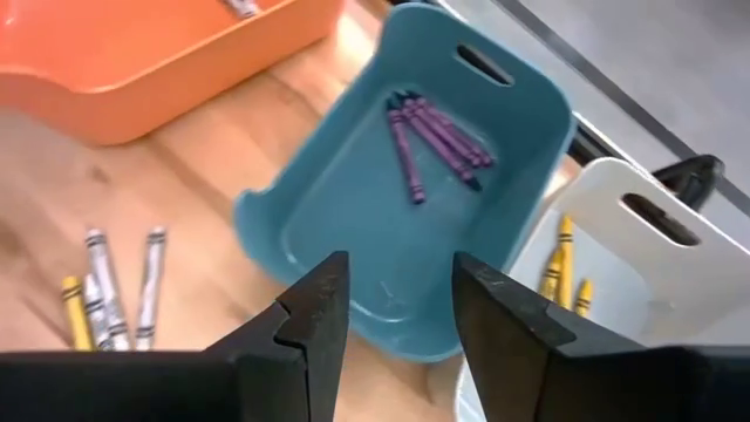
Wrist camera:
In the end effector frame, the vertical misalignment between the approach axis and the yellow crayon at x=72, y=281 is 0.07 meters down.
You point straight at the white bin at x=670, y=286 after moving 0.21 meters to the right and 0.10 meters down.
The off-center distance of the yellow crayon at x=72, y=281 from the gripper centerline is 0.20 meters to the left.
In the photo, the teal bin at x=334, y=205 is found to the left of the gripper.
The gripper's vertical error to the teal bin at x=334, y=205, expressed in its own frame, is 0.04 meters down.
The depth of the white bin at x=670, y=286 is 0.28 meters.
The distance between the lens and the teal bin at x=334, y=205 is 0.28 meters.
